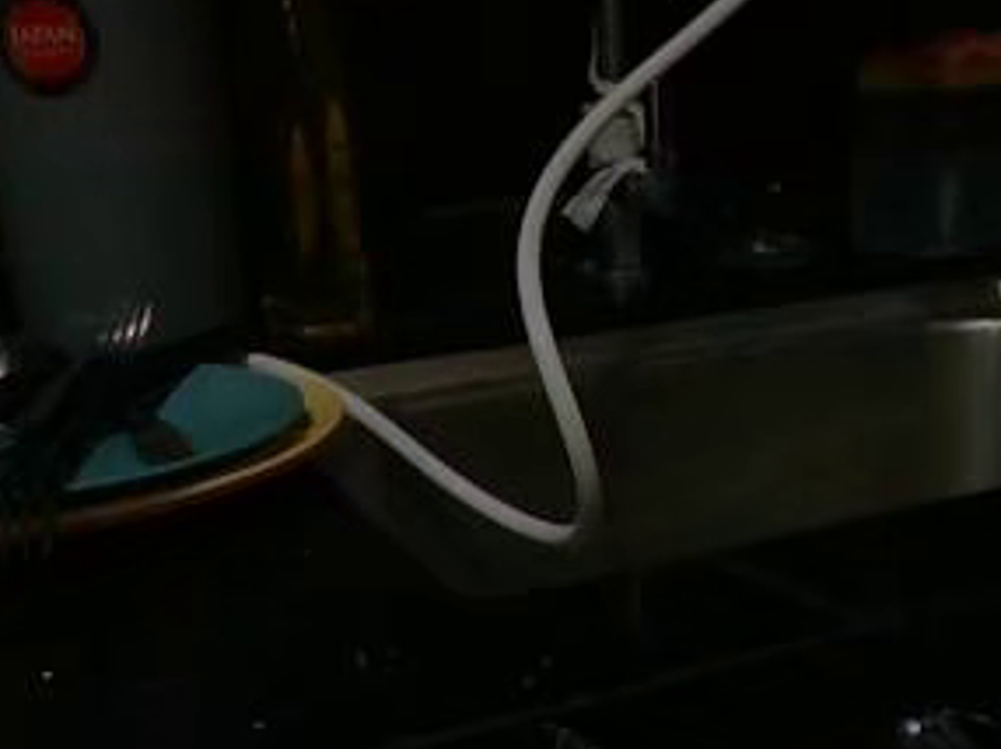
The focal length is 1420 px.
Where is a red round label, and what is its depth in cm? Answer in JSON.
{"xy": [47, 36], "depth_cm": 61.9}
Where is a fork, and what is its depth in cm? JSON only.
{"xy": [22, 498], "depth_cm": 40.2}
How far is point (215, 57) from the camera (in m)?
0.671
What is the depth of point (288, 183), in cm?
73.7
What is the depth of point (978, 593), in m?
0.382
